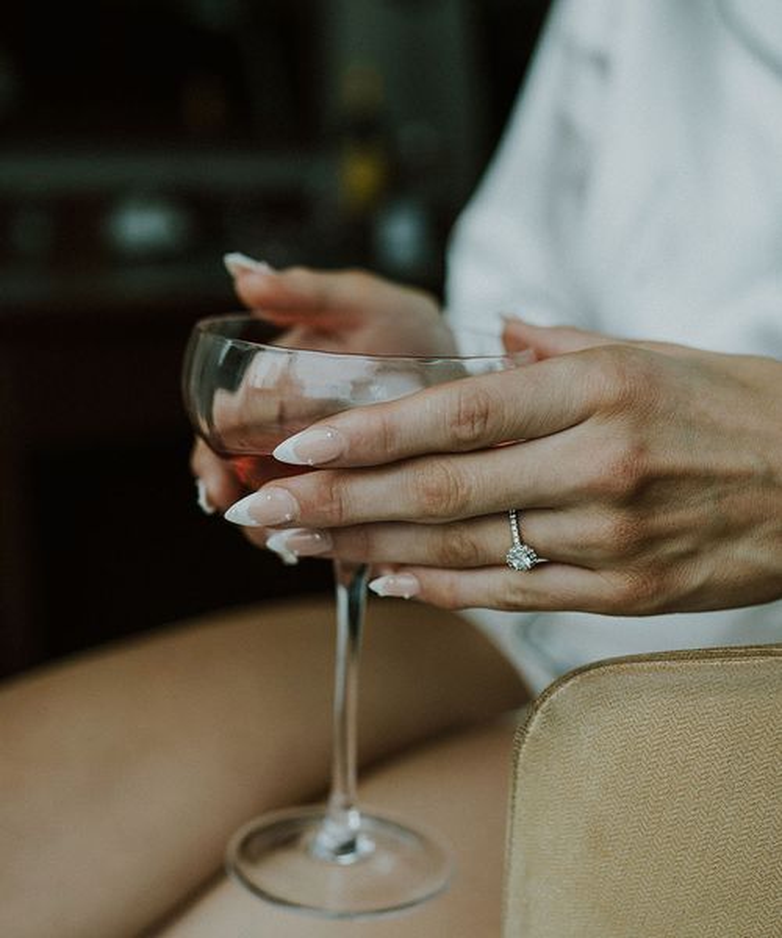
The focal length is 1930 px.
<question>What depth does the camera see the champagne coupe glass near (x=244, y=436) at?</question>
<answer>Around 54.0cm.</answer>
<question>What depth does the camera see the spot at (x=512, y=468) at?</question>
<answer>Around 50.2cm.</answer>
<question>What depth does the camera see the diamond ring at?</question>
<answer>Around 52.6cm.</answer>
